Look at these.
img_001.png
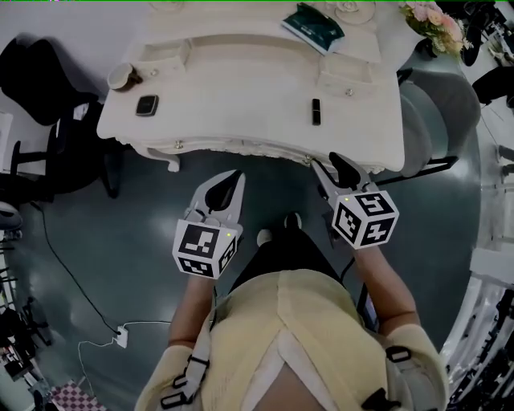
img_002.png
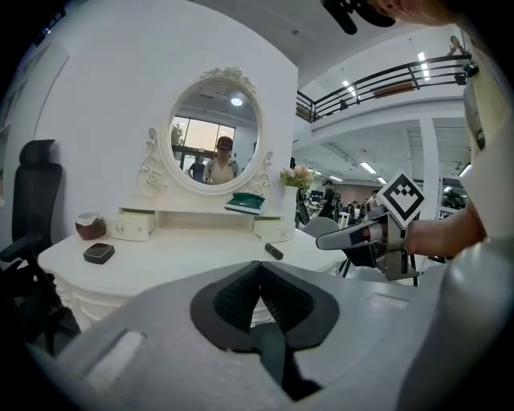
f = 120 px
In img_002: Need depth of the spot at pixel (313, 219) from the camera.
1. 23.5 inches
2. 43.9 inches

2

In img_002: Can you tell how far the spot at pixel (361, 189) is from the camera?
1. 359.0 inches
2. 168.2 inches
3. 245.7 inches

2

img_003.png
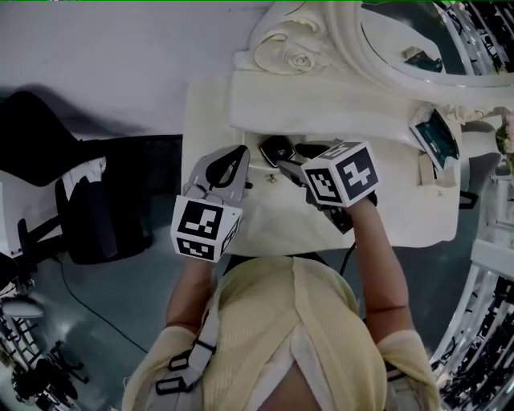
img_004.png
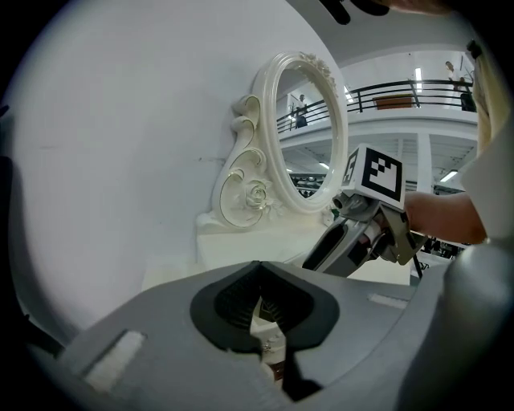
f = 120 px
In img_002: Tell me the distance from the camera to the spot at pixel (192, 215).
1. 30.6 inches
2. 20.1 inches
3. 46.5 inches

2

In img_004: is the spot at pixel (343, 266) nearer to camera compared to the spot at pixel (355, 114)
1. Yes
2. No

1

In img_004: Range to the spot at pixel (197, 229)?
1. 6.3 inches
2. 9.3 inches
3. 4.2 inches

2

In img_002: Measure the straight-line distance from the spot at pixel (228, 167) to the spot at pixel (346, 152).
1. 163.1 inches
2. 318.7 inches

1

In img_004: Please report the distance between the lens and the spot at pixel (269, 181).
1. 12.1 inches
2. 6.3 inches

1

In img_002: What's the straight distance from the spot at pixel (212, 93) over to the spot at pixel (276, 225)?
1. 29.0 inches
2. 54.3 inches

1

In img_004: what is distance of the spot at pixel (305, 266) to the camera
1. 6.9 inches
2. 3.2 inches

1

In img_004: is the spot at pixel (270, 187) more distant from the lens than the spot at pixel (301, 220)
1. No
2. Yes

1

